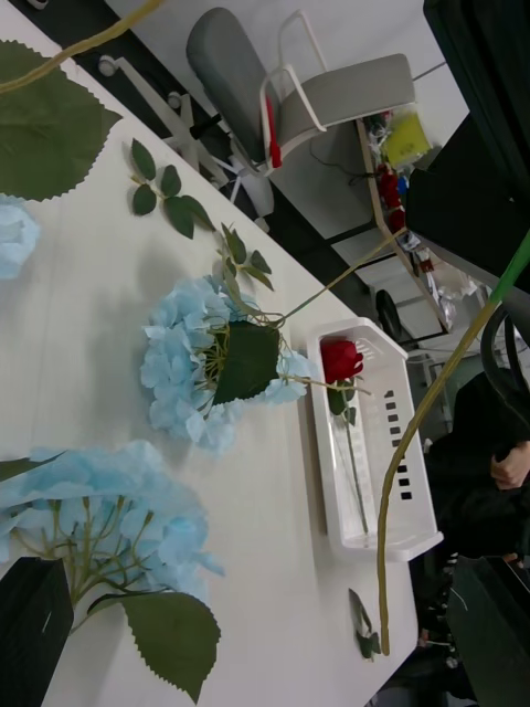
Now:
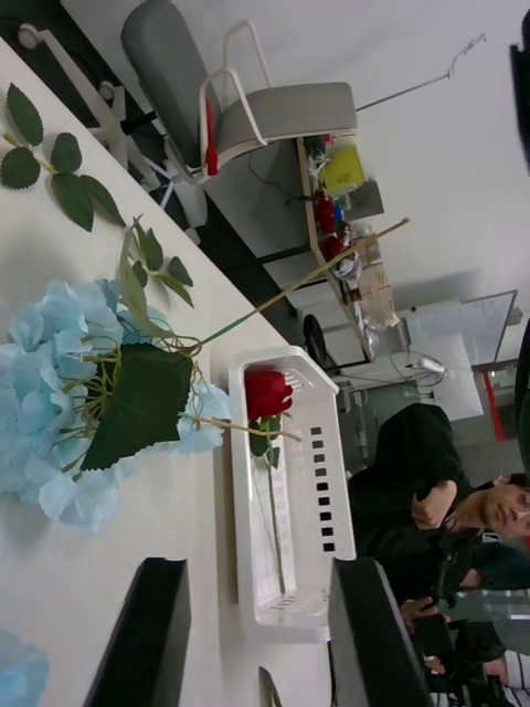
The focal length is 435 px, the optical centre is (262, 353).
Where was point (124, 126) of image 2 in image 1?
[193, 132]
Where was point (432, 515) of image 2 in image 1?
[512, 475]
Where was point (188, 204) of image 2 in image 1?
[255, 196]
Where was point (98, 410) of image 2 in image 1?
[215, 370]
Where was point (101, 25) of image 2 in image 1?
[164, 41]
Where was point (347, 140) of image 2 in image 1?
[407, 110]
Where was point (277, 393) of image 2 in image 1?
[350, 359]
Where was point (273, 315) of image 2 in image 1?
[344, 292]
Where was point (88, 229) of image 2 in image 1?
[191, 237]
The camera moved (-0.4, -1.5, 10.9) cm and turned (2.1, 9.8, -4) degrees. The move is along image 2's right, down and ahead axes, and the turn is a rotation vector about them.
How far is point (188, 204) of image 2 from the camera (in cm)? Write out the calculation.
Same point in image 1: (255, 196)
Lens distortion: small
Without the rotation = (255, 196) rotated by (-2.1, -9.8, 4) degrees = (191, 209)
Shift in y = 209 - 204 = 5 px, too small to triangulate
Depth by eye ≈ 231.3 cm
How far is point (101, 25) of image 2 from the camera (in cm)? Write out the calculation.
Same point in image 1: (164, 41)
Lens distortion: too large to triangulate
Depth by eye ≈ 172.1 cm
